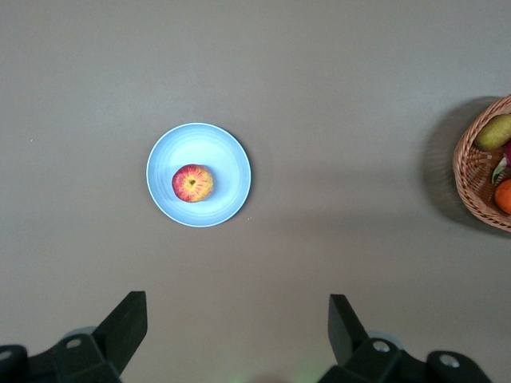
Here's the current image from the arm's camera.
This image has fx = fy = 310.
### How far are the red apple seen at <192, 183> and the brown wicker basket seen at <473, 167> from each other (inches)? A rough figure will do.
21 in

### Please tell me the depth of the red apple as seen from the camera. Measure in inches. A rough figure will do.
22 in

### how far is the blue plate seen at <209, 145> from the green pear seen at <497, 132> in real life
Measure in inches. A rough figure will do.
20 in

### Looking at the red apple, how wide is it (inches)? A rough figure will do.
3 in

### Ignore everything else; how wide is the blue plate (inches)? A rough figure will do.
8 in

